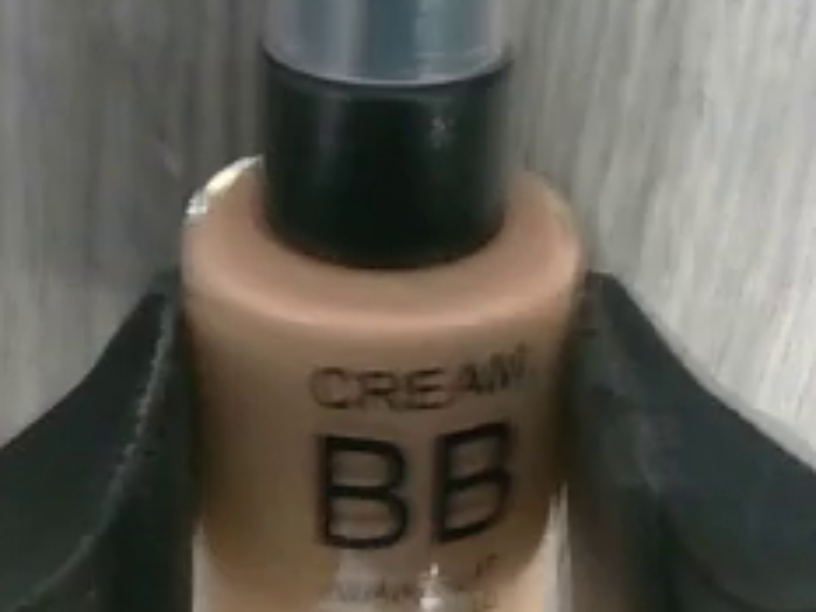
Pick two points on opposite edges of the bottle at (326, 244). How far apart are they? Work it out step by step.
Physical size ≈ 3.5 cm
Opposite edges: (183, 244), (579, 244)
Size in pixels = 579 - 183 = 396 px
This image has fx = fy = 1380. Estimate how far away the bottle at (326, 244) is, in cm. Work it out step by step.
Depth = focal length × physical size / size in pixels = 1380 × 3.5 / 396 = 12.2 cm
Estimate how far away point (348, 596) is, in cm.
12.2
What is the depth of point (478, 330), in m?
0.114
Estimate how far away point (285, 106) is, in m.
0.116
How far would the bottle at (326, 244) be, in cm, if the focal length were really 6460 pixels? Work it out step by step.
Depth = focal length × physical size / size in pixels = 6460 × 3.5 / 396 = 57.1 cm
